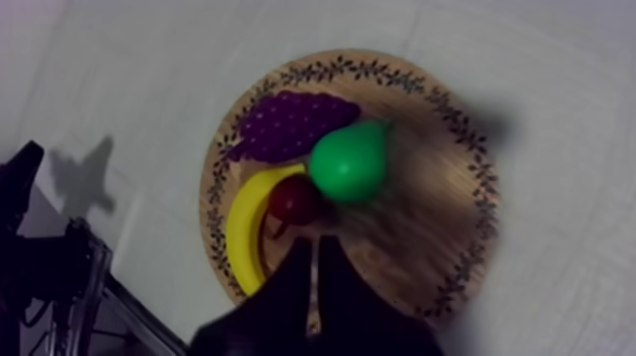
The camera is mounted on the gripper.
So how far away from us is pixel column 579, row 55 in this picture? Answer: 29.3cm.
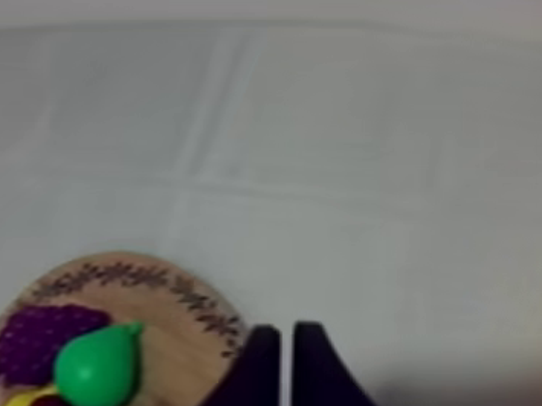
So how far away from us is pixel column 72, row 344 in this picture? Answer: 45.1cm.
